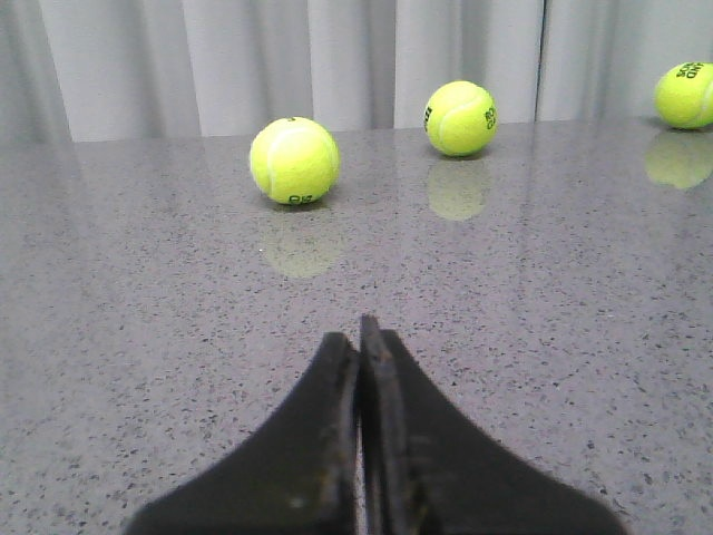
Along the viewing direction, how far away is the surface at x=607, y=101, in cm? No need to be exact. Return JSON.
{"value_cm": 65}
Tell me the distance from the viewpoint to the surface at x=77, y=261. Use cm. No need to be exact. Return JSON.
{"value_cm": 36}
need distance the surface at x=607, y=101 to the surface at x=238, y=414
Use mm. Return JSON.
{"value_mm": 596}
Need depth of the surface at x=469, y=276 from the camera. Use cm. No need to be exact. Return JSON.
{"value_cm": 31}
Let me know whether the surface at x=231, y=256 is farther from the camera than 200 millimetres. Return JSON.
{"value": true}
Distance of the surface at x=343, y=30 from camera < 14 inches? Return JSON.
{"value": false}
